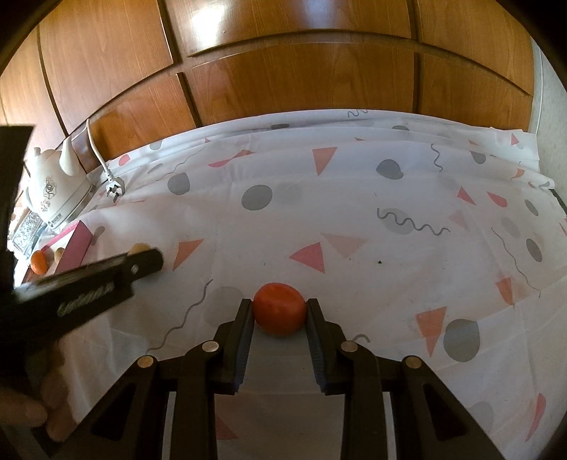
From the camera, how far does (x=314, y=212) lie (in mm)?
177

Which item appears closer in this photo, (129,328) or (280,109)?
(129,328)

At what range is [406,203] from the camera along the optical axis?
166 millimetres

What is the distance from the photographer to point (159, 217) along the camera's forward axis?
0.676 feet

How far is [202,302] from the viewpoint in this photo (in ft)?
0.457

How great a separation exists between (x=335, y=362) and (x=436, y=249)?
0.122 m

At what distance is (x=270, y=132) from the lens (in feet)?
0.949

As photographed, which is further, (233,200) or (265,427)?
(233,200)

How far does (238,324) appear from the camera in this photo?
94 millimetres

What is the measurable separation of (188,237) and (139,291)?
0.065 m

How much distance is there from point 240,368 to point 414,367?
6.8 cm

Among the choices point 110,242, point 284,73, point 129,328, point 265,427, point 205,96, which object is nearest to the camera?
point 265,427

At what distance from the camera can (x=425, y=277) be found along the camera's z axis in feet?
0.399

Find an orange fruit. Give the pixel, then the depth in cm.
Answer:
(279,309), 10.7 cm

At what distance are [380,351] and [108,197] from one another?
429 millimetres

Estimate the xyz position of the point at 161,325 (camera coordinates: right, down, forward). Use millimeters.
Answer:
(-80, 55, 129)

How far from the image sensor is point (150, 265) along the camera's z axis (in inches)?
5.59

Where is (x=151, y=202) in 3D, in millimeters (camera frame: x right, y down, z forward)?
(-148, -52, 222)
